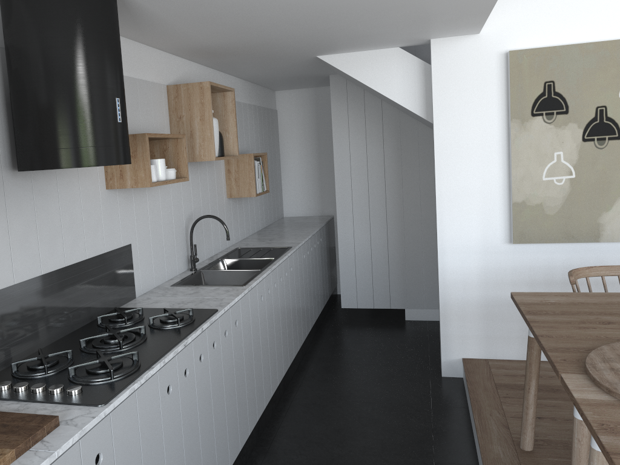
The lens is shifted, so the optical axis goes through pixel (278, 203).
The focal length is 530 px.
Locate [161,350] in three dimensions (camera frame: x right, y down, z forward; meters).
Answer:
(-0.45, 0.56, 2.05)

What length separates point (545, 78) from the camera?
329 cm

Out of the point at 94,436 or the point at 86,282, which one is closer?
the point at 94,436

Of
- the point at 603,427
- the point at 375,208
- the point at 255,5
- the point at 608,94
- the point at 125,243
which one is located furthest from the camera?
the point at 375,208

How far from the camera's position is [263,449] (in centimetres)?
295

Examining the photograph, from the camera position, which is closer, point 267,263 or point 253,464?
point 253,464

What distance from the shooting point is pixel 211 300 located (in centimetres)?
274

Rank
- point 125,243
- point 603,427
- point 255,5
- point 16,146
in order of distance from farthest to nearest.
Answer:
1. point 125,243
2. point 255,5
3. point 16,146
4. point 603,427

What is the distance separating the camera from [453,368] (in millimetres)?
3689

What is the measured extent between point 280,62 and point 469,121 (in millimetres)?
1445

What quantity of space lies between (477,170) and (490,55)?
0.74 metres

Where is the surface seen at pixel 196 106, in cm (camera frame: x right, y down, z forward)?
(-51, -60, 329)

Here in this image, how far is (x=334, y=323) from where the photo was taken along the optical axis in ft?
16.3

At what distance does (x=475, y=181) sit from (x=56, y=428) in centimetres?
289

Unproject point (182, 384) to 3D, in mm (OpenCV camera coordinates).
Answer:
(-380, 713, 2115)

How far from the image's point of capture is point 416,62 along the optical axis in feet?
12.1

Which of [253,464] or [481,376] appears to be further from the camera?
[481,376]

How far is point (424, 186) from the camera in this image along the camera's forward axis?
4771 millimetres

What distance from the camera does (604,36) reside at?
324cm

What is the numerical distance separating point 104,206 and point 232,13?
1119 millimetres

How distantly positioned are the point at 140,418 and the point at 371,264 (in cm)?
344

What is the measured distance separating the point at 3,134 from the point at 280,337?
2181 mm

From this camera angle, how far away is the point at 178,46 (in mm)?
3205
